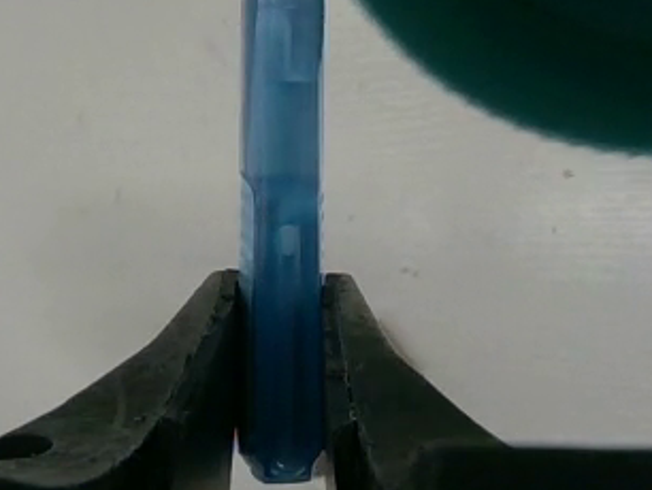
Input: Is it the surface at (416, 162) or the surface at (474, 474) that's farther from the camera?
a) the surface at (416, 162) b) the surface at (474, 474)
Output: a
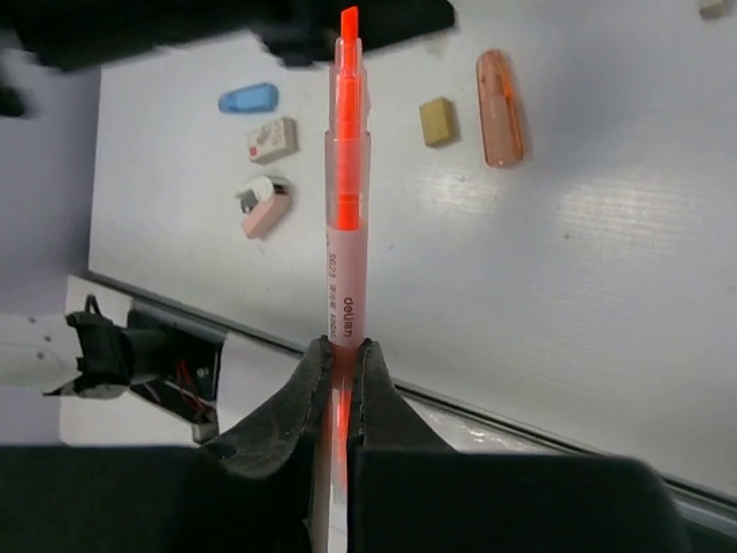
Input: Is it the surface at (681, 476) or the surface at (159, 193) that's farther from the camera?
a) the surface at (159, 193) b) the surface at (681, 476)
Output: a
